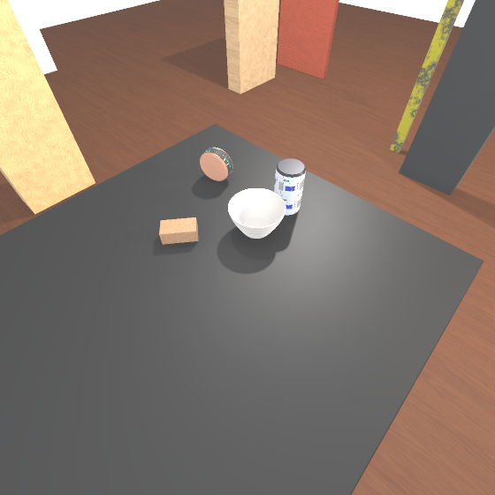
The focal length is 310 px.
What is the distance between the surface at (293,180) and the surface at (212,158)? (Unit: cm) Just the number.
23.4
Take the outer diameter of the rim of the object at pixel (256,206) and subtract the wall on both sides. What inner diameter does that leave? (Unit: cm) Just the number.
12.4
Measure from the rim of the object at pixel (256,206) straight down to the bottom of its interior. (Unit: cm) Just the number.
6.5
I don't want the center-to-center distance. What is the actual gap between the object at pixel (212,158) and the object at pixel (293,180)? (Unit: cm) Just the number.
13.9
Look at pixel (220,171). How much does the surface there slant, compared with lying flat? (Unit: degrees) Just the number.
90
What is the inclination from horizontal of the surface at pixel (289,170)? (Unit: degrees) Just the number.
2
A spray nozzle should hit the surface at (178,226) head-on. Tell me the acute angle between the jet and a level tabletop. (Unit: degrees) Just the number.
90
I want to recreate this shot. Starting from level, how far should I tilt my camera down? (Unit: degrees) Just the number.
50
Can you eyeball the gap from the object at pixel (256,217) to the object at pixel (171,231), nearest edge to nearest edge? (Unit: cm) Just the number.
7.9
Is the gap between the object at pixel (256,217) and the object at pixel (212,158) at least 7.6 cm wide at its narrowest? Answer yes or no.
Yes
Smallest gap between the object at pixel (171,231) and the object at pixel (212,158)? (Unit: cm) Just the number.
16.6
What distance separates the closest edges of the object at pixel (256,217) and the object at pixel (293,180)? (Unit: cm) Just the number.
0.8
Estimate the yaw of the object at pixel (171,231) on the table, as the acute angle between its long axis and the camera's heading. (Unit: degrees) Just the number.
84
